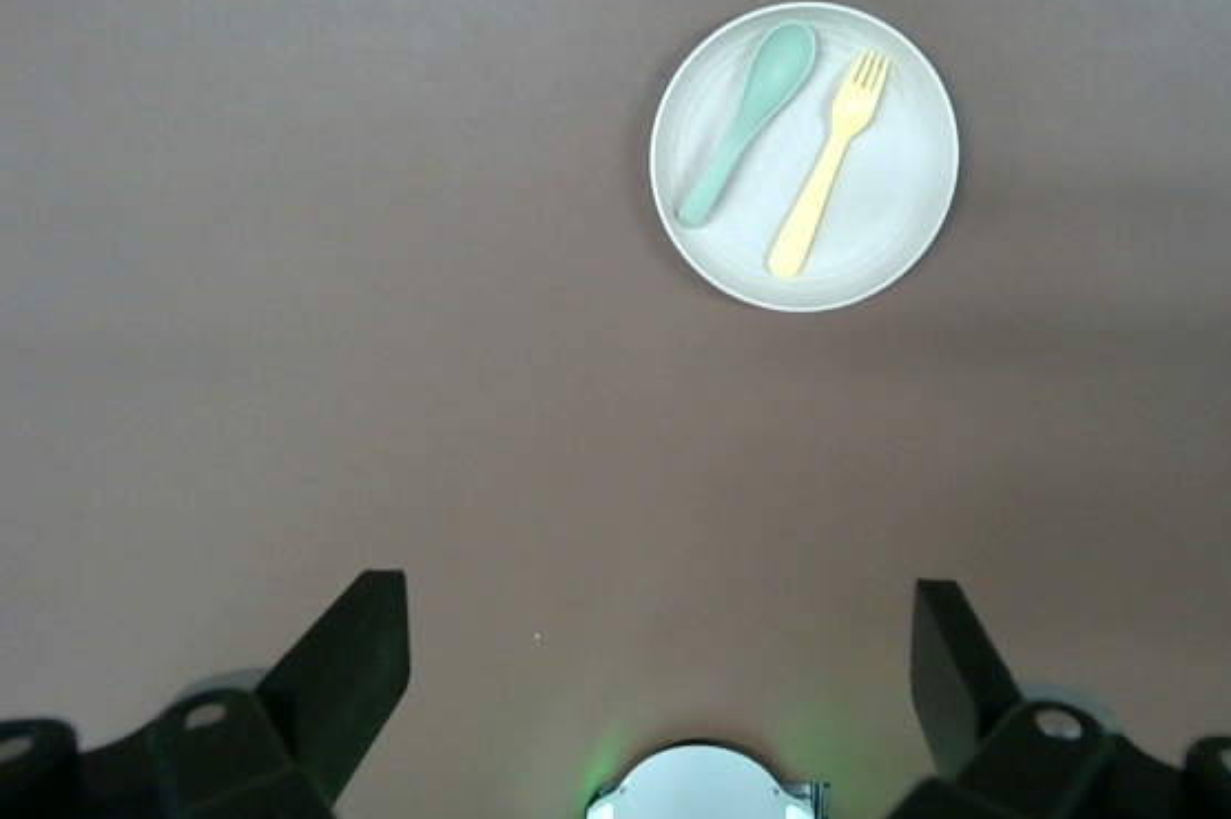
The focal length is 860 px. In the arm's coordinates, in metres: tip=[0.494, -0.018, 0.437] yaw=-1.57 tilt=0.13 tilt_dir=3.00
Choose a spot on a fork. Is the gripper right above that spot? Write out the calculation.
Fork: pixel (831, 162)
Going straight down, the gripper lands at: (711, 259)
Gap right in the picture ≈ 0.081 m
Gap up in the picture ≈ 0.064 m
Picture right, in the arm's axes = (cos(yaw), sin(yaw)) = (cos(-1.57), sin(-1.57)) = (0.001, -1.000)
Picture up, in the arm's axes = (-sin(yaw), cos(yaw)) = (1.000, 0.001)
Move = gap right × picture right + gap up × picture up = 0.081 × (0.001, -1.000) + 0.064 × (1.000, 0.001) = (0.064, -0.081) m
New position = tip + move = (0.494, -0.018) + (0.064, -0.081) = (0.558, -0.099) m
Length of the move = √(0.064² + (-0.081)²) = 0.103 m
Lined up (within 0.02 m)? 0.103 ≥ 0.02, so no
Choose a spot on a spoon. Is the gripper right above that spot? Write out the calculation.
Spoon: pixel (742, 125)
Going straight down, the gripper lands at: (711, 259)
Gap right in the picture ≈ 0.023 m
Gap up in the picture ≈ 0.089 m
Picture right, in the arm's axes = (cos(yaw), sin(yaw)) = (cos(-1.57), sin(-1.57)) = (0.001, -1.000)
Picture up, in the arm's axes = (-sin(yaw), cos(yaw)) = (1.000, 0.001)
Move = gap right × picture right + gap up × picture up = 0.023 × (0.001, -1.000) + 0.089 × (1.000, 0.001) = (0.089, -0.023) m
New position = tip + move = (0.494, -0.018) + (0.089, -0.023) = (0.583, -0.041) m
Length of the move = √(0.089² + (-0.023)²) = 0.092 m
Lined up (within 0.02 m)? 0.092 ≥ 0.02, so no
